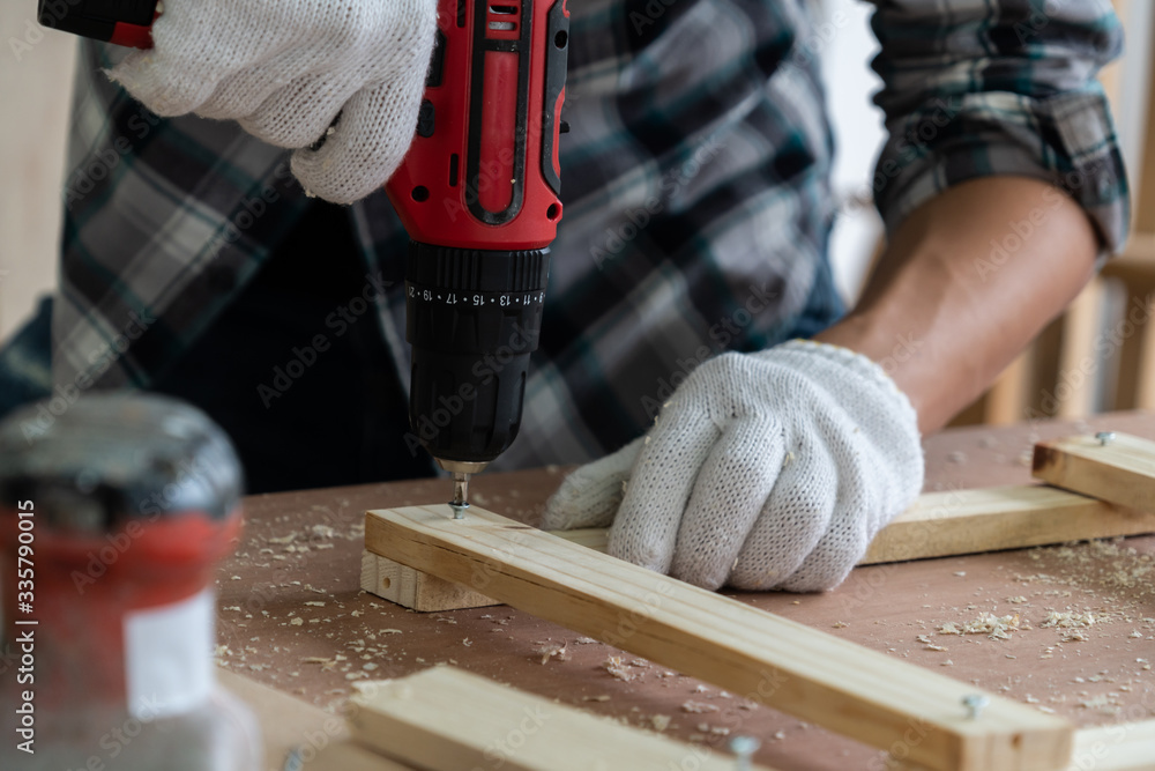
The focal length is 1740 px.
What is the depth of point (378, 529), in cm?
71.8
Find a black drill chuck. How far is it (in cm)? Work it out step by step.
Pixel: (470, 346)
Opposite edges: (459, 461), (482, 251)
Span in pixels = √((482 − 459)² + (461 − 251)²) = 211 px
Actual span ≈ 8.2 cm
Depth = focal length × actual span / span in pixels = 1740 × 8.2 / 211 = 67.6 cm
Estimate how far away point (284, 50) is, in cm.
64.5
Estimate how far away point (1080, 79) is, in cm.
90.8
